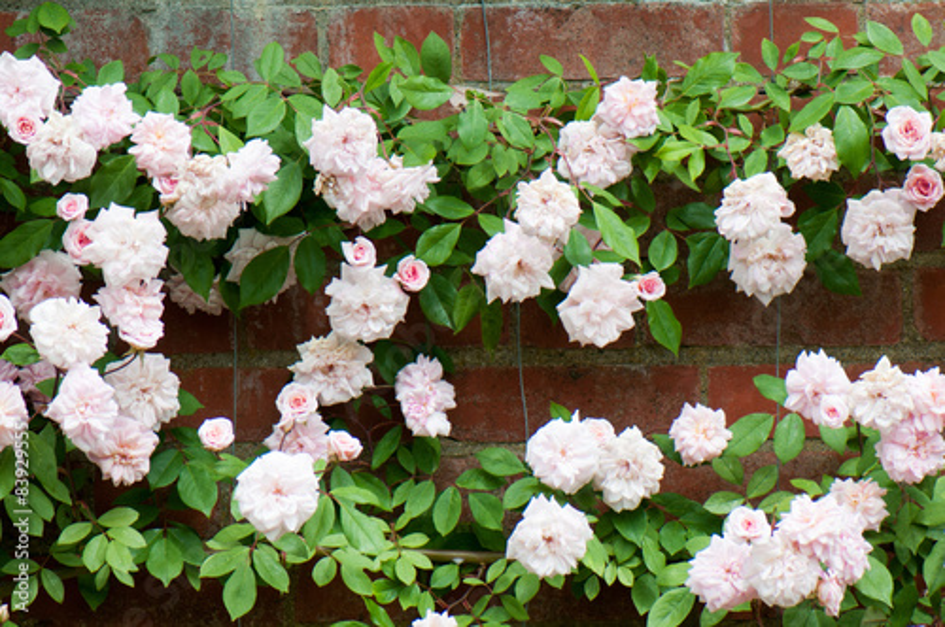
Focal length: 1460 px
What's the span of the red brick at (569,391) along its longest direction in cm?
Approx. 22 cm.
How big is the green leaf at (851,140) along its longest side in cm?
Approx. 6 cm.
quick check: the red brick at (569,391) or the pale pink flower at (276,493) closer to cam?
The pale pink flower.
the pale pink flower at (276,493) broader than 10 cm
No.
How wide does the green leaf at (851,140) measure in cm?
Approx. 3 cm.
how far is the green leaf at (851,140) from the pale pink flower at (276,493) in real life
(Unit: cm)
Approx. 54 cm.
I want to know how far the green leaf at (851,140) is from the camera. (Unit: cm)
Approx. 119 cm.
